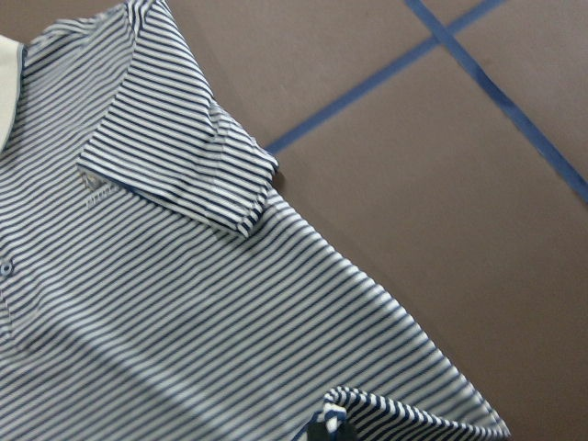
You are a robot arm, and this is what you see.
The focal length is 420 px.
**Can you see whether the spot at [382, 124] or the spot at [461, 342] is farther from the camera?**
The spot at [382, 124] is more distant.

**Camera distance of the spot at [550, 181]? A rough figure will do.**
281 millimeters or so.

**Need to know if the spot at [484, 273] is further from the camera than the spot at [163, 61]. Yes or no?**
No

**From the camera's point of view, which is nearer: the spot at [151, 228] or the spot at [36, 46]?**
Closer: the spot at [151, 228]

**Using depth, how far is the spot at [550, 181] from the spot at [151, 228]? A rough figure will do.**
280 millimeters

